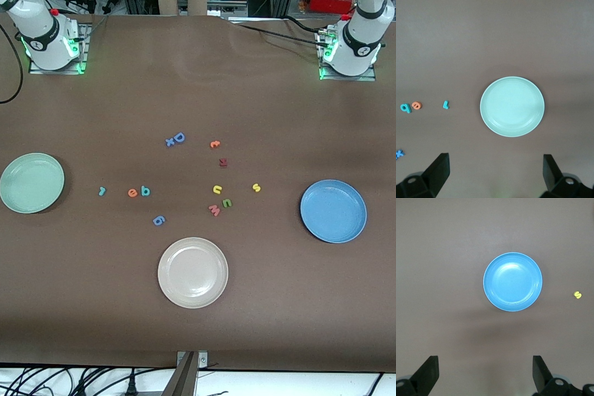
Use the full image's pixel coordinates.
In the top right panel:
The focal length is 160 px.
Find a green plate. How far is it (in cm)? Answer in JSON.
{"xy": [512, 106], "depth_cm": 51.5}
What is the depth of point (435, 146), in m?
0.56
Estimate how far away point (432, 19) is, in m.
0.44
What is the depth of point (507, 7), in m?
0.43
